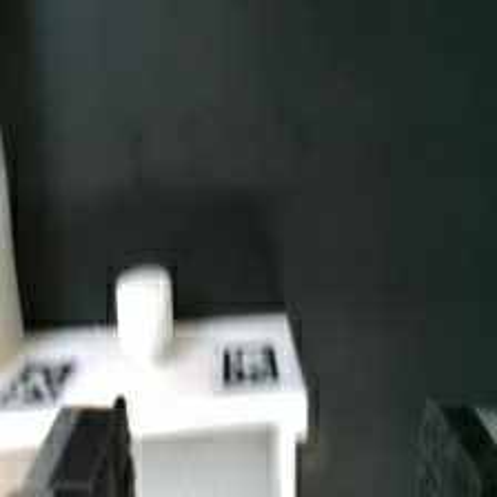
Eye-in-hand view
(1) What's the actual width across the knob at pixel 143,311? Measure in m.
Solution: 0.019 m
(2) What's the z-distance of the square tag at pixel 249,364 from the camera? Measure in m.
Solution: 0.129 m
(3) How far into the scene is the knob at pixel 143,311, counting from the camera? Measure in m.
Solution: 0.123 m
